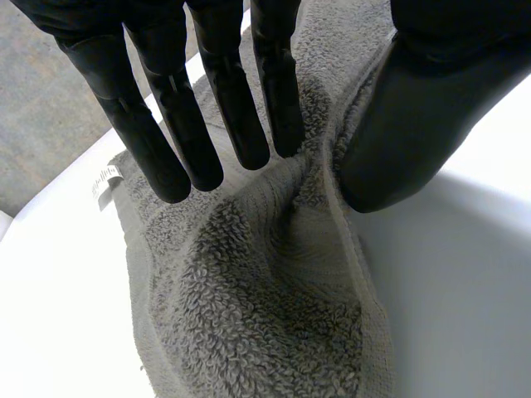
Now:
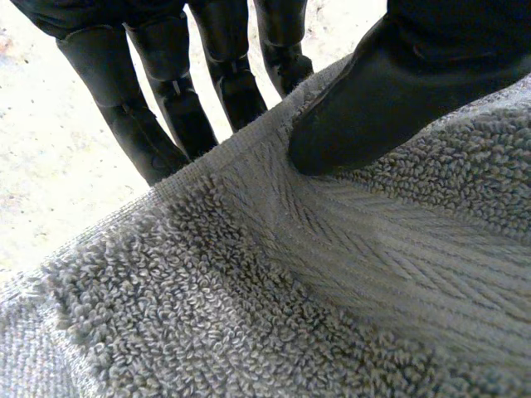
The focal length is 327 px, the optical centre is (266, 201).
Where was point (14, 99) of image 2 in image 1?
out of view
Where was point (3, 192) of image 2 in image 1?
out of view
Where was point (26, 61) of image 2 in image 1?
out of view
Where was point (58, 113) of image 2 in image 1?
out of view
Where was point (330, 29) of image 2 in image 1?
out of view
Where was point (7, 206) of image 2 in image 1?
out of view
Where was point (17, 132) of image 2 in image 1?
out of view
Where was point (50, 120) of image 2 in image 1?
out of view
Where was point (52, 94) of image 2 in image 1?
out of view
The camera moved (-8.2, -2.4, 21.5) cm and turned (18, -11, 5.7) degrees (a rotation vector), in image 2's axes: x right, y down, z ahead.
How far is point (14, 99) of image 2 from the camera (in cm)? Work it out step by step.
In image 1: out of view, so can't triangulate
Depth by eye: about 42.3 cm
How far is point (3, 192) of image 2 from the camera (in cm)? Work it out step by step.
In image 1: out of view, so can't triangulate
Depth by eye: about 42.6 cm
